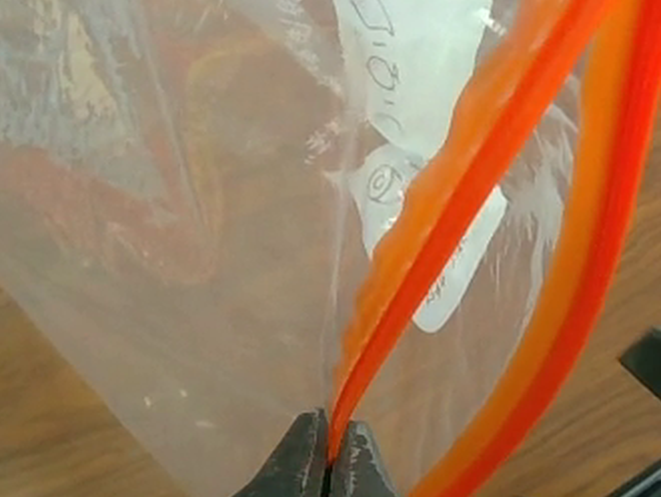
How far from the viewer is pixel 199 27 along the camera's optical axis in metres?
0.391

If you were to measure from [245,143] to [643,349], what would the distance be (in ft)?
0.855

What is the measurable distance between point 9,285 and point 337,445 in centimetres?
24.2

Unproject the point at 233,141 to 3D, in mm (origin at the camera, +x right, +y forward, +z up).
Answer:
(-47, 391, 52)

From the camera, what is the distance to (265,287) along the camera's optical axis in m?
0.384

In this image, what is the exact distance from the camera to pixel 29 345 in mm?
322

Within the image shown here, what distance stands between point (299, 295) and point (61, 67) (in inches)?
5.87

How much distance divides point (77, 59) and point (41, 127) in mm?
36

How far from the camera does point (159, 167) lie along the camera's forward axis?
371 mm

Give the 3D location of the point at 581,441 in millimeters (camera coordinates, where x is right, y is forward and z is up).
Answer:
(155, 466, -119)

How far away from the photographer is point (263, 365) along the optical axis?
1.218 feet

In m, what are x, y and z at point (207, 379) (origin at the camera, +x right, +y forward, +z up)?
(-0.056, 0.357, -0.060)

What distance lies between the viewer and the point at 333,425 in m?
0.131

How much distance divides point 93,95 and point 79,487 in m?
0.171

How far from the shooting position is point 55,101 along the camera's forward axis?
35.1 centimetres

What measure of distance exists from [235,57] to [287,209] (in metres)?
0.079

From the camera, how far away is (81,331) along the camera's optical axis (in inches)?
13.20

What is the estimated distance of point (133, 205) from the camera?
362 millimetres
